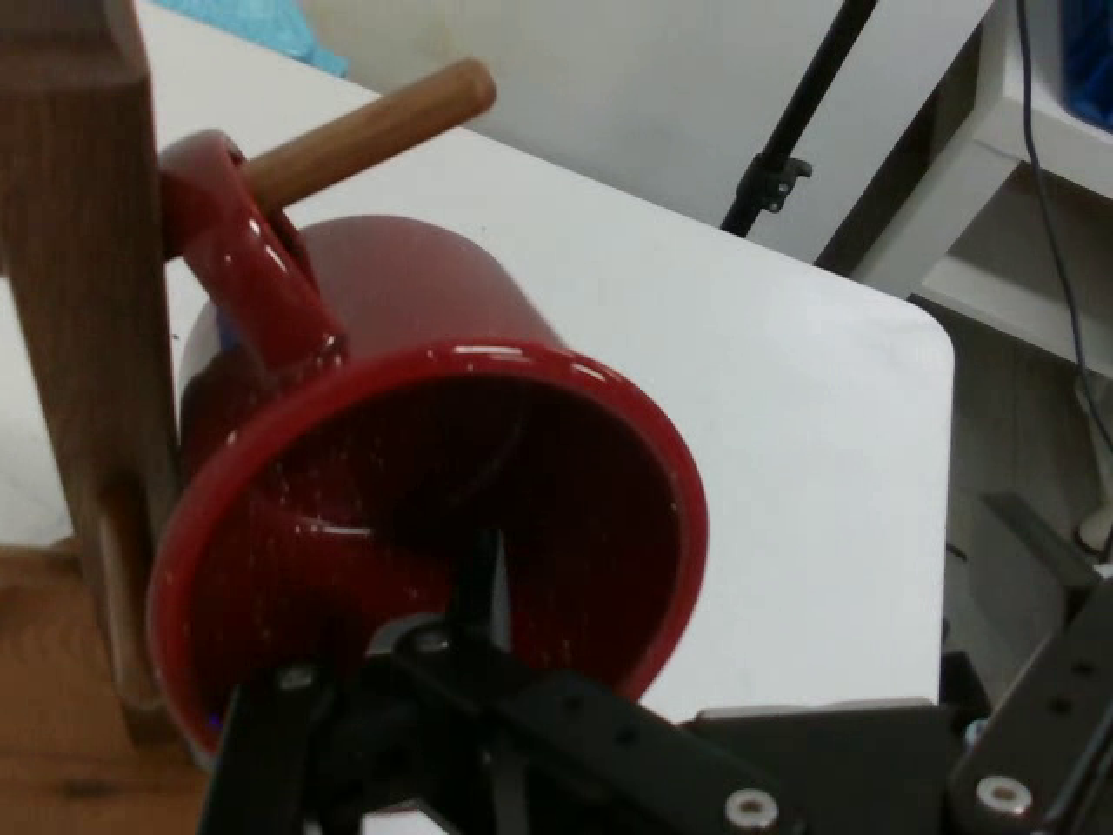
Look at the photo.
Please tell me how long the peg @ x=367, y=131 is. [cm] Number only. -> 4.4
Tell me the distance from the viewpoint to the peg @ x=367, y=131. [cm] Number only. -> 17.5
